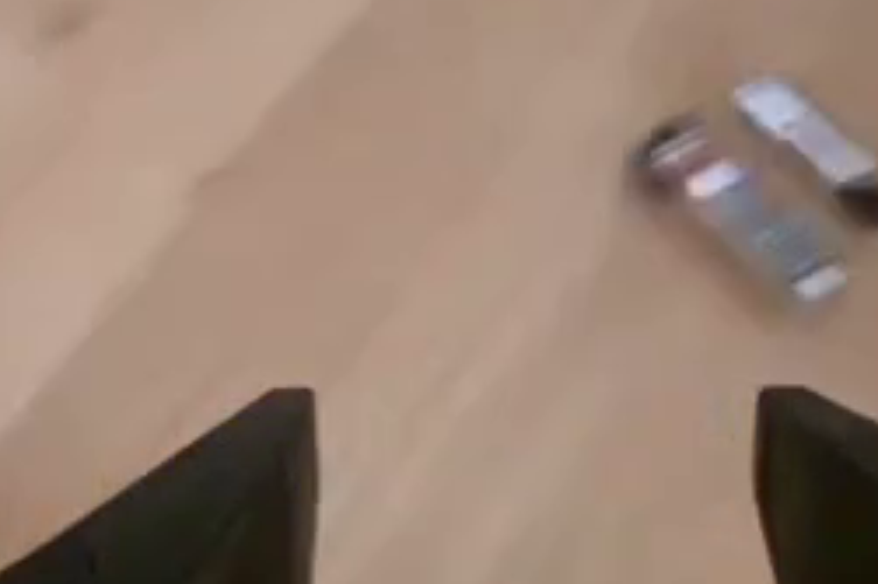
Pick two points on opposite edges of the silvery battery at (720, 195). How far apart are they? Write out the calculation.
Physical size ≈ 5.2 cm
Endpoints: (651, 134), (835, 296)
Size in the image = √((835 − 651)² + (296 − 134)²) = 245 px
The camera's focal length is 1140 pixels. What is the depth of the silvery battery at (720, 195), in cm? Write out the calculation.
Depth = focal length × physical size ÷ size in the image = 1140 × 5.2 ÷ 245 = 24.2 cm
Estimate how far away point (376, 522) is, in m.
0.215
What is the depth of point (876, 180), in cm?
24.8
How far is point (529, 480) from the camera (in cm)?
21.9
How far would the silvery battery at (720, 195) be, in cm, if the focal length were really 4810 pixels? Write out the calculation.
Depth = focal length × physical size ÷ size in the image = 4810 × 5.2 ÷ 245 = 102.1 cm
